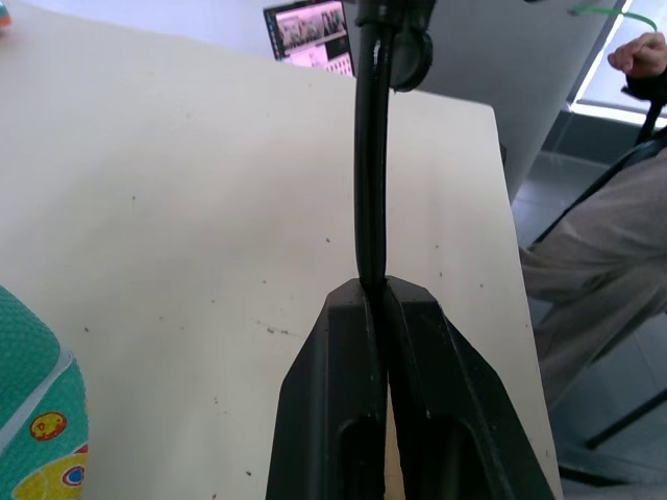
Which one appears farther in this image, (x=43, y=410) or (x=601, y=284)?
(x=601, y=284)

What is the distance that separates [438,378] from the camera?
0.206 feet

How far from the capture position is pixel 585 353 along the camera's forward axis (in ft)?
2.759

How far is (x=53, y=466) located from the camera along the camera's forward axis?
13.0 centimetres

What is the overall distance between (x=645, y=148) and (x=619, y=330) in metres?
0.365

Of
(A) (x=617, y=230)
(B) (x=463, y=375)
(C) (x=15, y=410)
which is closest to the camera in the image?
(B) (x=463, y=375)

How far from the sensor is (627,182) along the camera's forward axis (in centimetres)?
75.4

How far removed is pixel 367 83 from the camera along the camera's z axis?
0.081m

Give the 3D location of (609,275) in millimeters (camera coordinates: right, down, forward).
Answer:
(536, 51, 780)

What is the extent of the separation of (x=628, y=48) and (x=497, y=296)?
0.754 metres

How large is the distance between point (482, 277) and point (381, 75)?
25.0 centimetres

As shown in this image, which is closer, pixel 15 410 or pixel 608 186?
pixel 15 410

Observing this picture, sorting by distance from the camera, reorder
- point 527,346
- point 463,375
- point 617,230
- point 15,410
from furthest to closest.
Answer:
point 617,230 → point 527,346 → point 15,410 → point 463,375

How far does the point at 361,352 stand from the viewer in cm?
6.6

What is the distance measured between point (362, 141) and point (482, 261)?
0.259 meters

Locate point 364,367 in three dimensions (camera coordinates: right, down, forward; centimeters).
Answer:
(0.5, 1.8, 6.4)

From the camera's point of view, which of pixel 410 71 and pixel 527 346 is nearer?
pixel 410 71

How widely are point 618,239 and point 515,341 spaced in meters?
0.638

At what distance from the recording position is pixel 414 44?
8.2 centimetres

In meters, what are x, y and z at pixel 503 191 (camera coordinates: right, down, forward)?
(0.166, -0.057, 0.395)

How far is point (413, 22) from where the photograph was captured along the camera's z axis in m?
0.080

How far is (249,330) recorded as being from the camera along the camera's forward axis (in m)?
0.242
